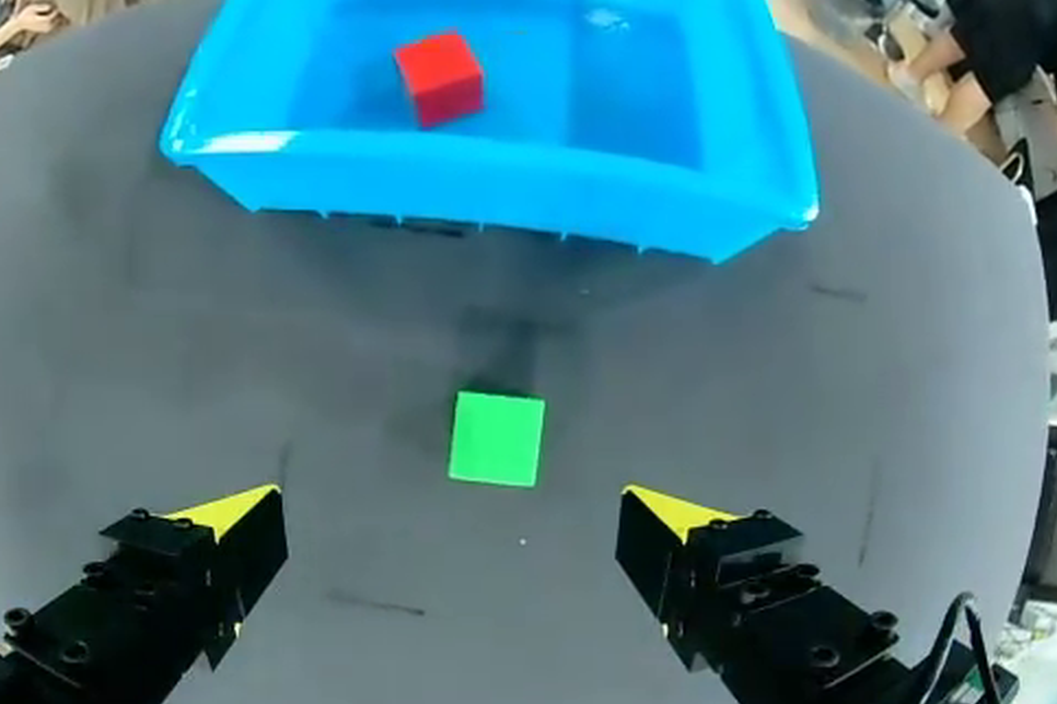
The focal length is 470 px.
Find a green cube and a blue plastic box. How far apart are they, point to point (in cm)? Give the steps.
Green cube: at (497, 433), depth ≈ 15.1 cm
Blue plastic box: at (493, 197), depth ≈ 15.6 cm
Offset in the image plane ≈ 8.0 cm
Depth offset = 15.6 - 15.1 = 0.5 cm
Total distance = √(offset in the image plane² + depth offset²) = √(8.0² + 0.5²) = 8.0 cm
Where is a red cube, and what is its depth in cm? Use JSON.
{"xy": [438, 77], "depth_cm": 16.7}
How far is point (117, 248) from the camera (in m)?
0.200
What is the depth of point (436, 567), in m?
0.172
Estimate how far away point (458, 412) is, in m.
0.153
